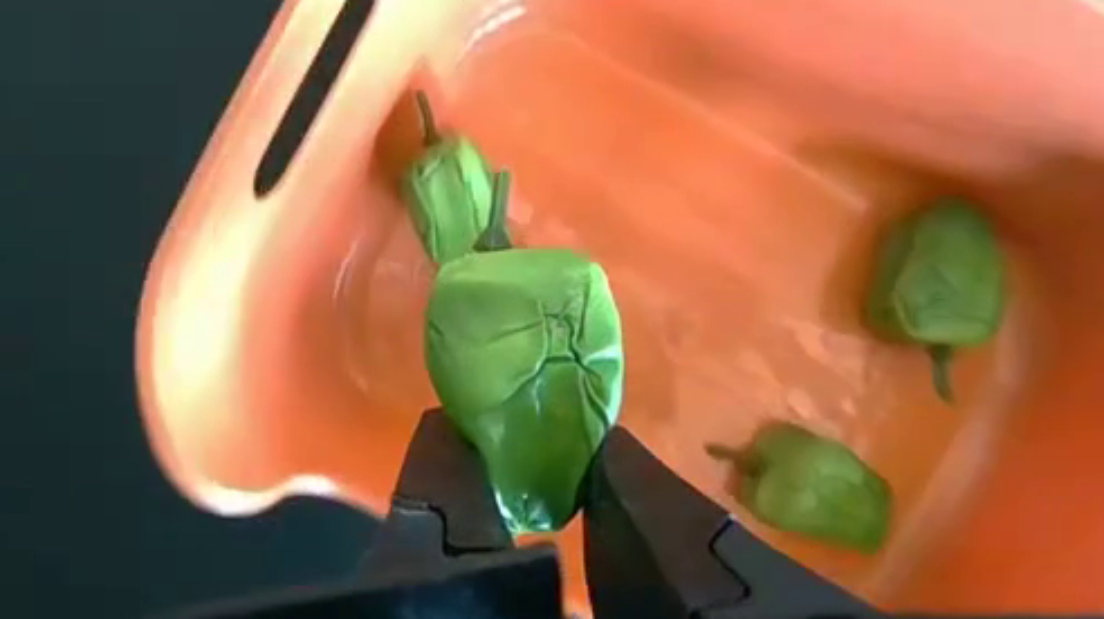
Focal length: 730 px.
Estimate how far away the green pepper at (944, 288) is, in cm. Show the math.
Real size ≈ 4.1 cm
Edge pixels: (886, 232), (993, 335)
Apparent size = √((993 − 886)² + (335 − 232)²) = 149 px
Distance from the camera = focal length × real size ÷ apparent size = 730 × 4.1 ÷ 149 = 20.1 cm
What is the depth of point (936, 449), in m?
0.208
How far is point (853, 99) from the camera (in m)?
0.186
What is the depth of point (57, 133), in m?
0.202
